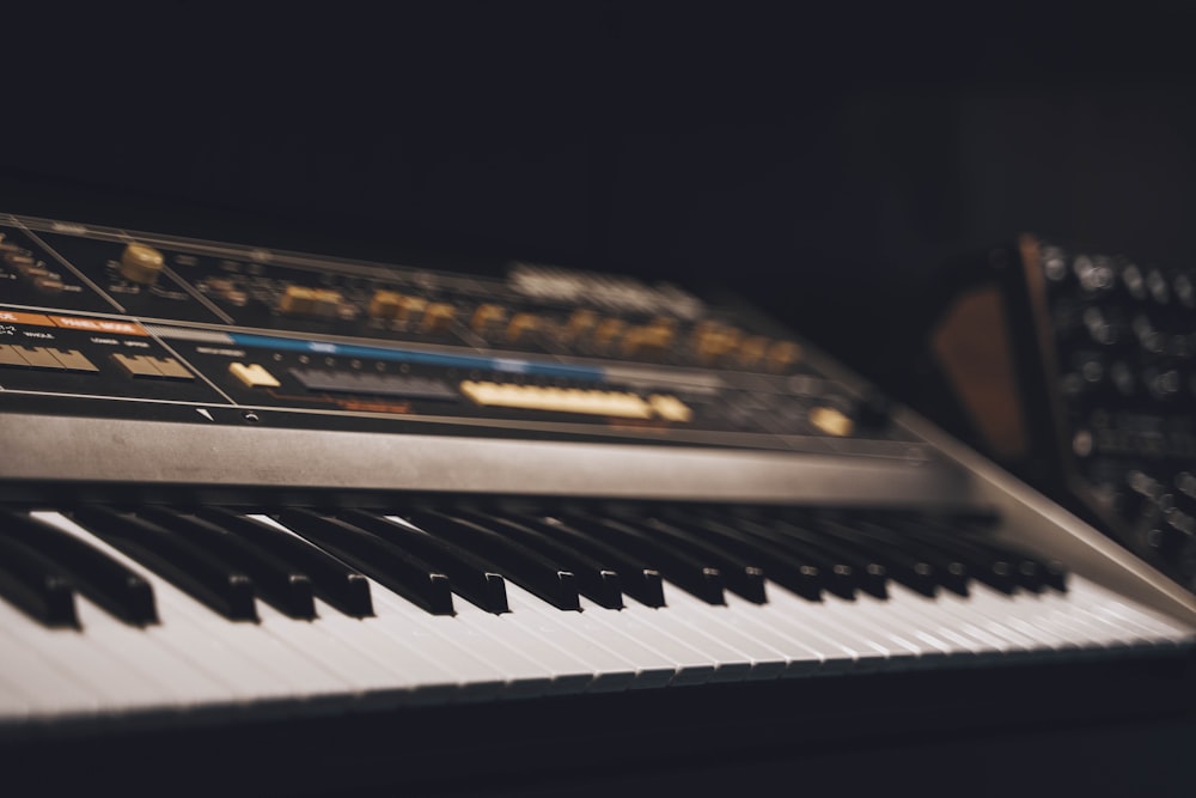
I'm wondering how far the black key near (x=172, y=560) is from the piano key near (x=226, y=643). Give it in mm.
about 55 mm

Can you tell how far the black key near (x=172, y=560) is from the camera, in mm?
about 531 mm

Camera-to-piano key near (x=226, y=643) range, in mm?
about 485 mm

